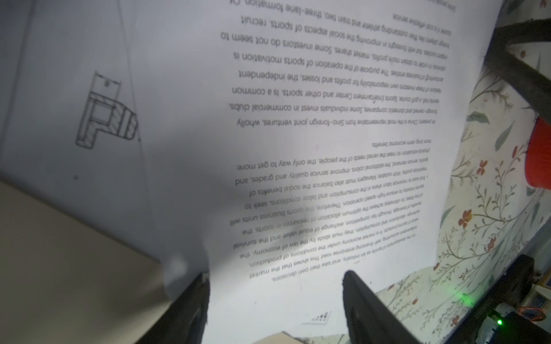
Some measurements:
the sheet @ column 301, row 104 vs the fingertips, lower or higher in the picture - Higher.
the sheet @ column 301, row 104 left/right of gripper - Right.
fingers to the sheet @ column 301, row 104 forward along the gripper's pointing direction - 1.5 in.
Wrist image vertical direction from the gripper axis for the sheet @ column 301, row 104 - Up.
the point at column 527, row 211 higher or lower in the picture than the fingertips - Higher.
